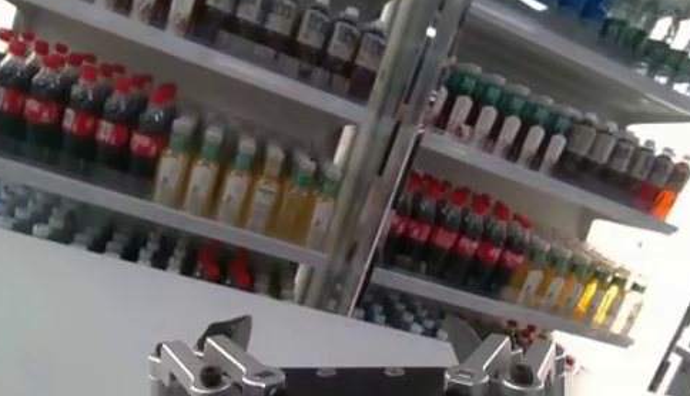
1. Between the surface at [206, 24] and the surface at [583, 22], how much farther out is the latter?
~25.4 centimetres
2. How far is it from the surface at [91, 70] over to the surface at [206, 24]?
~26.1 centimetres
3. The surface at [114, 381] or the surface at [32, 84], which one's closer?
the surface at [114, 381]
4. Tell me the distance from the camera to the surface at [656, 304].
~157.9 centimetres
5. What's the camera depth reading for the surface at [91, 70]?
~97.8 centimetres
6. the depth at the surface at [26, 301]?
~38.5 centimetres
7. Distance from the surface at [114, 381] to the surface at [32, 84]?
~84.1 centimetres
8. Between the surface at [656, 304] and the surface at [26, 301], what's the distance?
~178.3 centimetres
